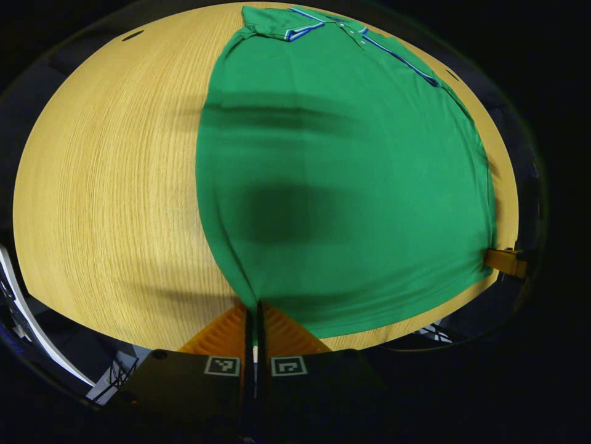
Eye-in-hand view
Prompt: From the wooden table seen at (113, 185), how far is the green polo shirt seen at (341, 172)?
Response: approximately 19.7 centimeters

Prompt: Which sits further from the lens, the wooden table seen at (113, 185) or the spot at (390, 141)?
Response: the spot at (390, 141)

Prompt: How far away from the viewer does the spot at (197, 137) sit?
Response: approximately 13.0 centimeters

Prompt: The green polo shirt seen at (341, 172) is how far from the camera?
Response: approximately 15.4 centimeters

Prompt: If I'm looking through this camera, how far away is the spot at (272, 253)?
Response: approximately 14.6 centimeters

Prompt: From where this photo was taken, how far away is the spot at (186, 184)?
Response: approximately 13.0 centimeters

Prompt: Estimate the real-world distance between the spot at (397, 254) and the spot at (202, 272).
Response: approximately 17.5 centimeters

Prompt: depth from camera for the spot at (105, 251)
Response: approximately 11.4 centimeters

